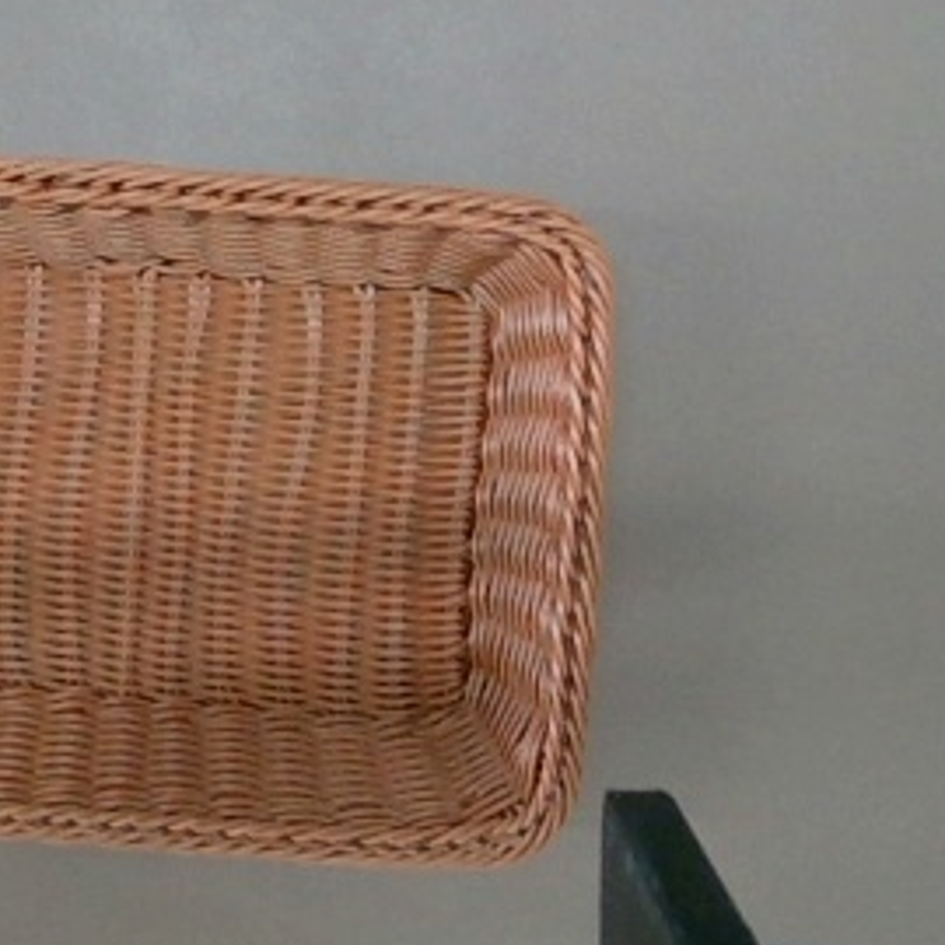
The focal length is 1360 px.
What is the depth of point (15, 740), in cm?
51.9
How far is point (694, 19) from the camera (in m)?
0.54
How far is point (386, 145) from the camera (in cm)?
54.0
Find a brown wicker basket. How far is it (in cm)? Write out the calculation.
Location: (124, 183)
Endpoints: (93, 839), (138, 168)
Apparent span = sqrt((138 - 93)^2 + (839 - 168)^2) = 673 px
Actual span ≈ 24.1 cm
Distance from the camera = focal length * actual span / apparent span = 1360 * 24.1 / 673 = 48.7 cm
